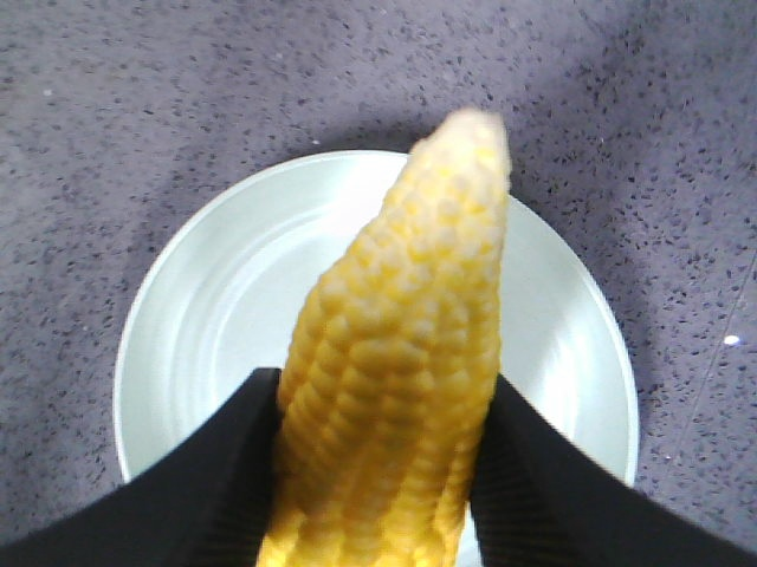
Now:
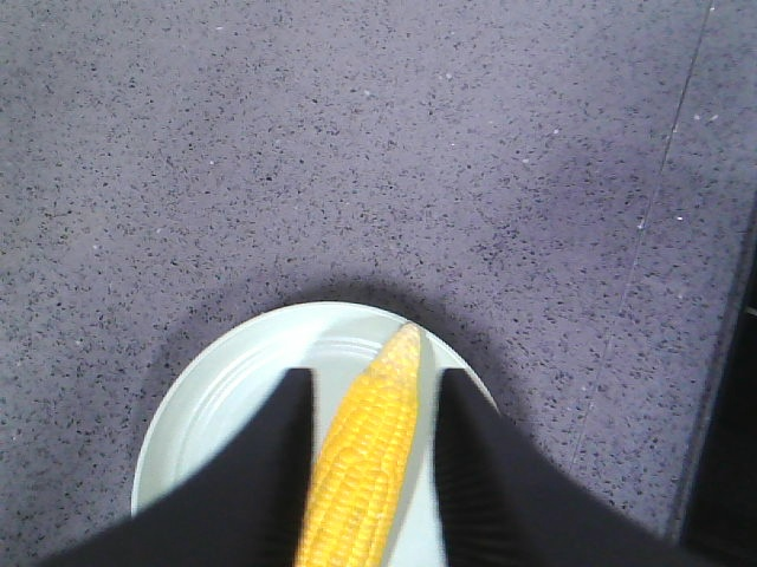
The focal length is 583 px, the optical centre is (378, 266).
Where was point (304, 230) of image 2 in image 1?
[320, 57]
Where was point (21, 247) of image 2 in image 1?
out of view
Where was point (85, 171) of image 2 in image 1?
out of view
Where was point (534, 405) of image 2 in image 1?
[652, 301]
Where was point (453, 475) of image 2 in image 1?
on the gripper
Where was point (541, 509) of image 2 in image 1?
on the gripper
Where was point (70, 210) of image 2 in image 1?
[12, 45]
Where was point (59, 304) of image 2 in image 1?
[13, 171]
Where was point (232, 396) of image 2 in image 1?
[234, 289]
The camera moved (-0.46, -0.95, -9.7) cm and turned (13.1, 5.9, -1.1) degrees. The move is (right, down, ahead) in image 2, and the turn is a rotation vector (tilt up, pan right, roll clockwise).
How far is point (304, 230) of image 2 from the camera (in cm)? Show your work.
Same point in image 1: (320, 57)
Lens distortion: small
With the camera's turn undone = (320, 57) rotated by (-13.1, -5.9, 1.1) degrees = (266, 195)
Shift in x = 266 - 304 = -38 px
Pixels from centre = 266 - 378 = -112 px
Depth = (focal length · move right - pixels from centre · move ahead) / shift = (583 · (-0.46) - (-112) · (-9.7)) / (-38) = (-268.18 - 1086.4) / (-38) = -1354.58 / (-38) = 35.6 cm
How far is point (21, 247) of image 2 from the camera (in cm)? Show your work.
Same point in image 1: out of view, so can't triangulate
Depth ≈ 36.6 cm
